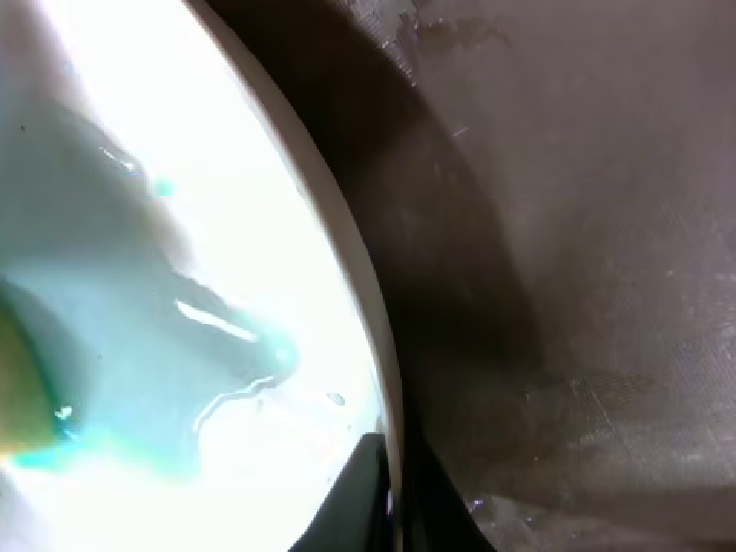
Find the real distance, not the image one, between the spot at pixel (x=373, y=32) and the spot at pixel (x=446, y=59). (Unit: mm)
~12 mm

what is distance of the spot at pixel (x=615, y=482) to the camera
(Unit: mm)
~80 mm

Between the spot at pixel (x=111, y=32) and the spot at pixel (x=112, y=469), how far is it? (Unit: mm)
~111 mm

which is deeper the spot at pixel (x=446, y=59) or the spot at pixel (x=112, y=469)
the spot at pixel (x=112, y=469)

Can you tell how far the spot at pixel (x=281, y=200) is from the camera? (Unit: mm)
~84 mm

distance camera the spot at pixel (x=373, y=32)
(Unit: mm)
~71 mm

